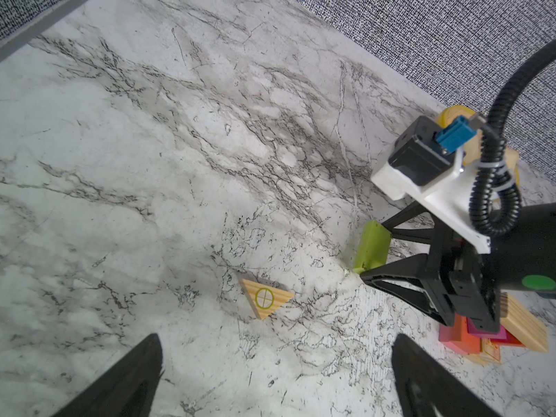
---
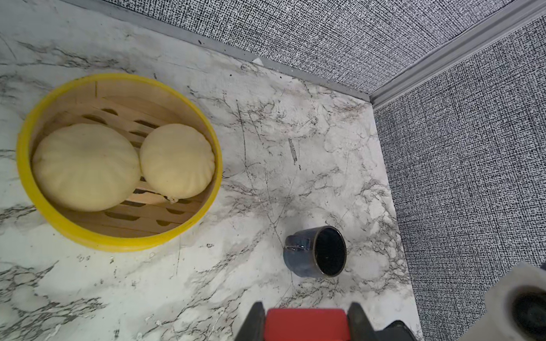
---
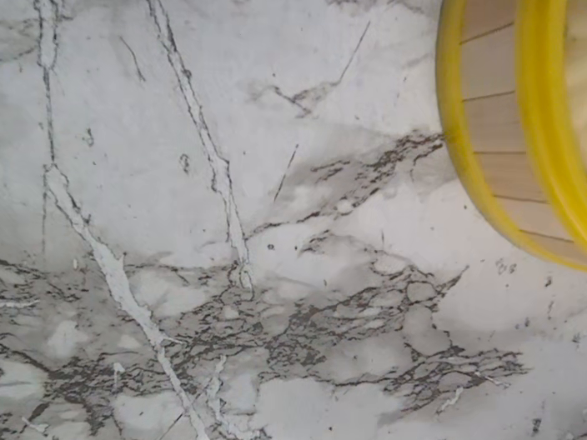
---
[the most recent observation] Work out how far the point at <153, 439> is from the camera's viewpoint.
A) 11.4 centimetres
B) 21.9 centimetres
B) 21.9 centimetres
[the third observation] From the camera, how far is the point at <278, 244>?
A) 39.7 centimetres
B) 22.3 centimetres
B) 22.3 centimetres
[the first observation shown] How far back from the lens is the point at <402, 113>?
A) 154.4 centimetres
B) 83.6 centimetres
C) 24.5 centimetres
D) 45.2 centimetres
D) 45.2 centimetres
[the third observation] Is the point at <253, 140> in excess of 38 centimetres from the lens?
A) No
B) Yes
A) No
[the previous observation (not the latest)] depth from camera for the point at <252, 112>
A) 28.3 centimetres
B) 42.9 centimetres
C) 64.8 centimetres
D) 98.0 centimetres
B) 42.9 centimetres
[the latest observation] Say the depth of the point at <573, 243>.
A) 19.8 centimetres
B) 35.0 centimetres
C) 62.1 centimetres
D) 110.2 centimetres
A) 19.8 centimetres
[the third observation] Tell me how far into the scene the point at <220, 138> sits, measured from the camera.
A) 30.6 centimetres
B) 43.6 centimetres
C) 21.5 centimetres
C) 21.5 centimetres
